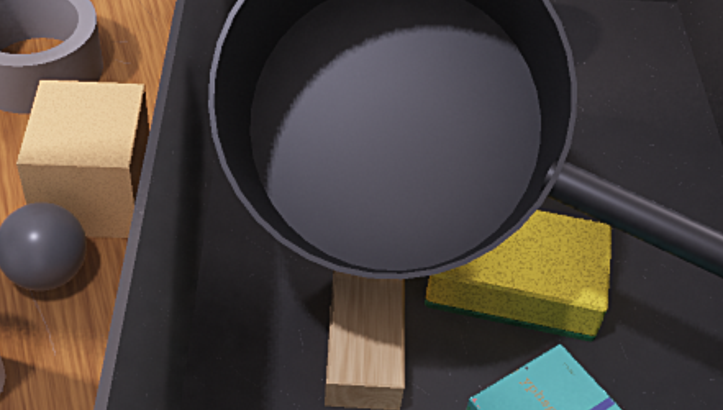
If I'm looking through this camera, how far away is the spot at pixel [715, 405], in millimetres? A rough figure will do.
around 671 millimeters
Could you tell me how far apart the spot at pixel [266, 146] and the sponge at pixel [535, 279] really are, in millimetres? A rough figure will do.
around 193 millimeters
How far away does the sponge at pixel [535, 279] sit from the point where this was shot, in millimetres? A rough figure will do.
around 681 millimeters
